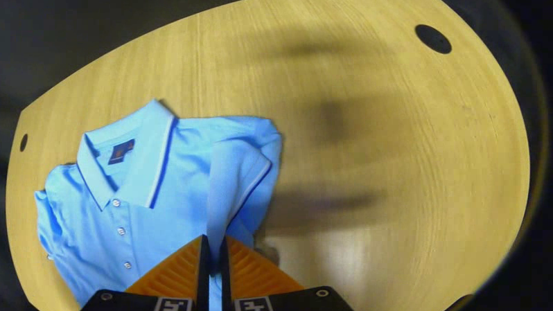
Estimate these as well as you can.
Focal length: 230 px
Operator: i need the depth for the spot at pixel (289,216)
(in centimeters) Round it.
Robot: Looks like 18 centimeters.
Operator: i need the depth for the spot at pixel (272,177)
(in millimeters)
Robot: I'd estimate 182 millimeters.
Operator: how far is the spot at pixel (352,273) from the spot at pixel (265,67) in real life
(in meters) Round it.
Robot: I'd say 0.23 meters.
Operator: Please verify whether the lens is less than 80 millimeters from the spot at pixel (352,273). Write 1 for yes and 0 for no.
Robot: 0
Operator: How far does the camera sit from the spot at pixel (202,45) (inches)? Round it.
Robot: Roughly 9 inches from the viewpoint.
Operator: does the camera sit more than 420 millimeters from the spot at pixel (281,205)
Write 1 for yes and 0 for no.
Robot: 0
